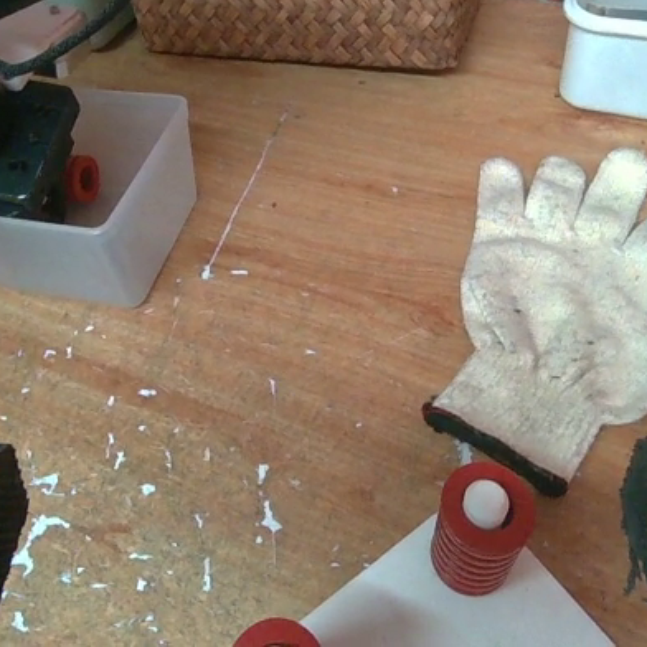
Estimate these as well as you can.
Prompt: Which direction along the image's vertical axis must the gripper shift to point at the white base plate @ <396, 604>?
Response: down

Prompt: Still short of the white base plate @ <396, 604> after the jaws advance 0.04 m straight ahead?
Response: Yes.

Prompt: How far do the fingertips need to slide left or right to match up with the work glove? Give it in metres. Round it. Use signs: + is right.
Response: +0.12

Prompt: How far left/right must the TCP travel to sit in line with the white base plate @ <396, 604>? Give it in metres. Round it. Count right as positive.
Response: +0.03

Prompt: Moving forward 0.1 m along where it's aimed, does the hand stay short of the work glove?
Response: Yes.

